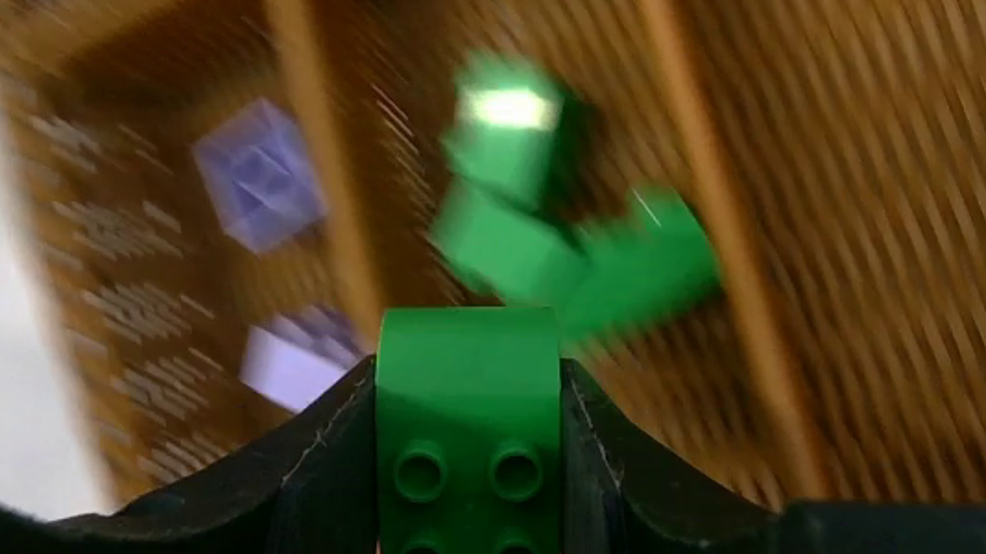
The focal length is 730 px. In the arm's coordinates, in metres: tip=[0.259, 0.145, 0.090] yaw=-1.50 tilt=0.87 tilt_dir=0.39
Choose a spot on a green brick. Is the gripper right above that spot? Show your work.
Green brick: pixel (469, 377)
Going straight down, the gripper lands at: (471, 376)
Offset right in the picture ≈ 0.008 m
Offset up in the picture ≈ 0.004 m
Picture right, in the arm's axes = (cos(yaw), sin(yaw)) = (cos(-1.50), sin(-1.50)) = (0.071, -0.997)
Picture up, in the arm's axes = (-sin(yaw), cos(yaw)) = (0.997, 0.071)
Move = offset right × picture right + offset up × picture up = 0.008 × (0.071, -0.997) + 0.004 × (0.997, 0.071) = (0.005, -0.008) m
New position = tip + move = (0.259, 0.145) + (0.005, -0.008) = (0.264, 0.137) m
Length of the move = √(0.005² + (-0.008)²) = 0.009 m
Lined up (within 0.02 m)? 0.009 < 0.02, so yes
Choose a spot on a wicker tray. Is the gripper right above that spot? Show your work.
Wicker tray: pixel (855, 87)
Going straight down, the gripper lands at: (471, 376)
Offset right in the picture ≈ 0.076 m
Offset up in the picture ≈ 0.068 m
Picture right, in the arm's axes = (cos(yaw), sin(yaw)) = (cos(-1.50), sin(-1.50)) = (0.071, -0.997)
Picture up, in the arm's axes = (-sin(yaw), cos(yaw)) = (0.997, 0.071)
Move = offset right × picture right + offset up × picture up = 0.076 × (0.071, -0.997) + 0.068 × (0.997, 0.071) = (0.073, -0.071) m
New position = tip + move = (0.259, 0.145) + (0.073, -0.071) = (0.332, 0.074) m
Length of the move = √(0.073² + (-0.071)²) = 0.102 m
Lined up (within 0.02 m)? 0.102 ≥ 0.02, so no
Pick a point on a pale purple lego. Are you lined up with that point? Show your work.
Pale purple lego: pixel (296, 355)
Going straight down, the gripper lands at: (471, 376)
Offset right in the picture ≈ -0.072 m
Offset up in the picture ≈ -0.005 m (measured parallel to the ground, though from here the point appears above the landing spot)
Picture right, in the arm's axes = (cos(yaw), sin(yaw)) = (cos(-1.50), sin(-1.50)) = (0.071, -0.997)
Picture up, in the arm's axes = (-sin(yaw), cos(yaw)) = (0.997, 0.071)
Move = offset right × picture right + offset up × picture up = -0.072 × (0.071, -0.997) + (-0.005) × (0.997, 0.071) = (-0.010, 0.071) m
New position = tip + move = (0.259, 0.145) + (-0.010, 0.071) = (0.249, 0.216) m
Length of the move = √((-0.010)² + 0.071²) = 0.072 m
Lined up (within 0.02 m)? 0.072 ≥ 0.02, so no
